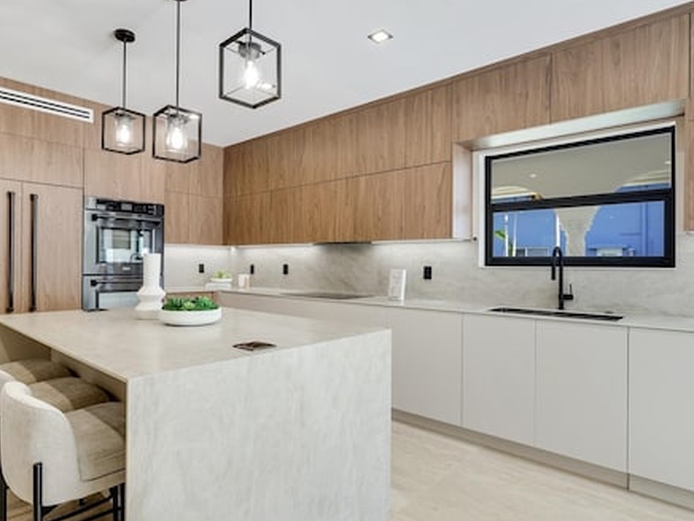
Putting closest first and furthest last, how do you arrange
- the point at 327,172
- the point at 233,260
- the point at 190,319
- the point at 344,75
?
1. the point at 190,319
2. the point at 344,75
3. the point at 327,172
4. the point at 233,260

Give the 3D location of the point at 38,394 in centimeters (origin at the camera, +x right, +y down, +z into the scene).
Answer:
(-136, 59, 191)

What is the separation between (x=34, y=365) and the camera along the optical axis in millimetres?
2304

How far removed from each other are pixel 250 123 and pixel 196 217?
127 cm

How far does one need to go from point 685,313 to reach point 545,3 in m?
1.98

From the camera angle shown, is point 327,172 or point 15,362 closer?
point 15,362

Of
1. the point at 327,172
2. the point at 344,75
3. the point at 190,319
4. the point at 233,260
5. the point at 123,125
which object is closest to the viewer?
the point at 190,319

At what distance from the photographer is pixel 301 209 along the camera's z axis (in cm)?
473

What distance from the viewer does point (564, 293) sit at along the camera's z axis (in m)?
3.40

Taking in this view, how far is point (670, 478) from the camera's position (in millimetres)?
2499

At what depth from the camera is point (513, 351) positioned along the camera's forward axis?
119 inches

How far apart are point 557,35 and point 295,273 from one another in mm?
3260

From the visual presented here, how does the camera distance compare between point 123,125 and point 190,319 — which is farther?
point 123,125

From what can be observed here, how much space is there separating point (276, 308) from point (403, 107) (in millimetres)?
2117

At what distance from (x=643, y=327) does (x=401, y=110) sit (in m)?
2.39

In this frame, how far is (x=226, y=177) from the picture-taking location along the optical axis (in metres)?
5.54

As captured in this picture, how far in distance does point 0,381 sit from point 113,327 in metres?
0.63

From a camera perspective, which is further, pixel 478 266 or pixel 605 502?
pixel 478 266

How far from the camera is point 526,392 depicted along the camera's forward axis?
2.97 m

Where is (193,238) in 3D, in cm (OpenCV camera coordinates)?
(-177, -26, 514)

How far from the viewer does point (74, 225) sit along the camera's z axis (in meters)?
3.91

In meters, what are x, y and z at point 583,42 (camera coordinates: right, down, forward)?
(1.45, -1.36, 3.05)

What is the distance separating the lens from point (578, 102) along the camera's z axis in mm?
3086
